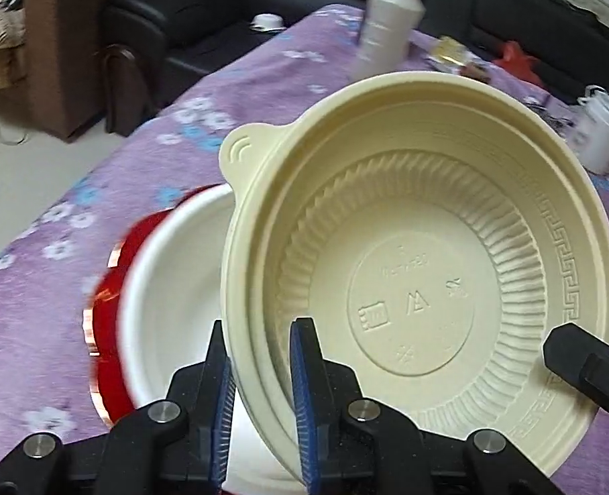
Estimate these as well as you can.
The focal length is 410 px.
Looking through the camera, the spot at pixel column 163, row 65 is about 1.168 m away.
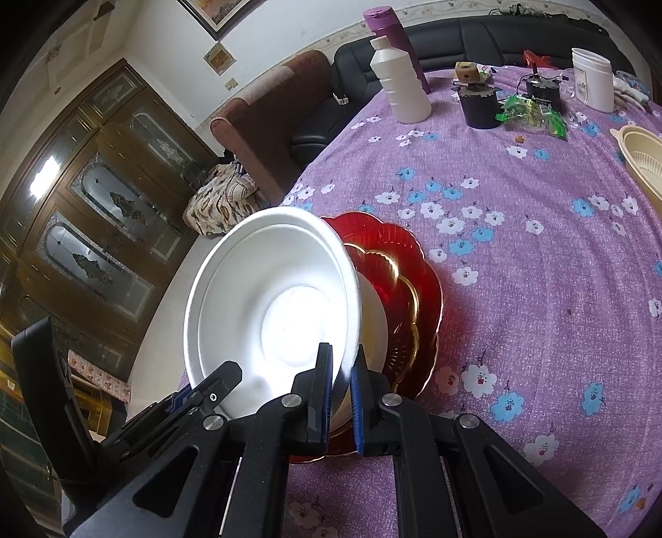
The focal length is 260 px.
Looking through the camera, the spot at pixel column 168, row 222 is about 2.519 m away.
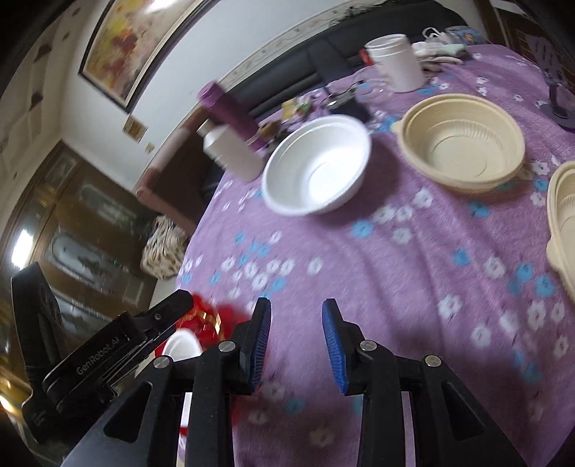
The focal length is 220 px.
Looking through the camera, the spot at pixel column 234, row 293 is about 0.312 m away.
